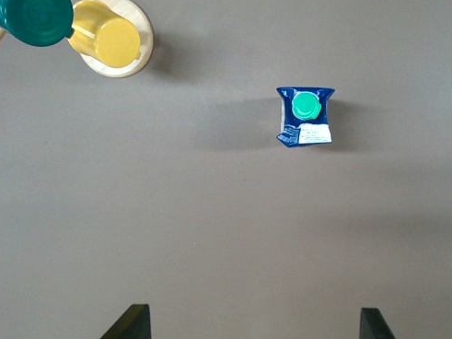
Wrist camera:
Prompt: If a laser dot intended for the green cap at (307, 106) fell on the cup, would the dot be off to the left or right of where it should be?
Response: left

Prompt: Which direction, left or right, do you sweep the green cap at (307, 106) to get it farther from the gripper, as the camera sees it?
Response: right

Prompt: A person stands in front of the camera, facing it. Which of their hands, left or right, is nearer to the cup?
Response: right

